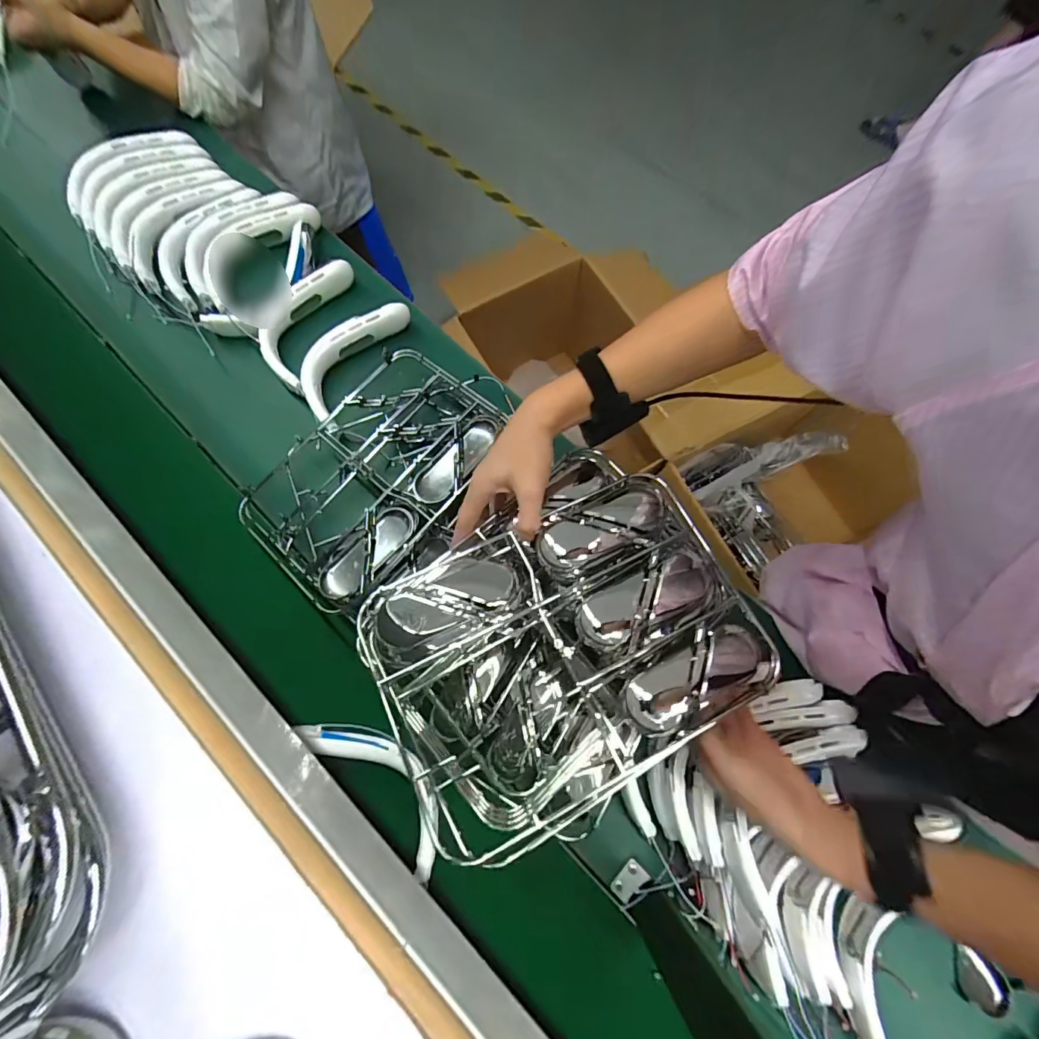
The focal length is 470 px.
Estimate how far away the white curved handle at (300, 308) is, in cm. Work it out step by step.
Endpoints: (344, 259), (286, 387)
Physical span ≈ 21.5 cm
Span in pixels = sqrt((344 - 286)^2 + (387 - 259)^2) = 141 px
Depth = focal length * physical span / span in pixels = 470 * 21.5 / 141 = 71.7 cm
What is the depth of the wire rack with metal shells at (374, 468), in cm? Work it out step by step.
Endpoints: (288, 575), (491, 380)
Physical span ≈ 38.2 cm
Span in pixels = sqrt((491 - 288)^2 + (575 - 380)^2) = 281 px
Depth = focal length * physical span / span in pixels = 470 * 38.2 / 281 = 63.9 cm
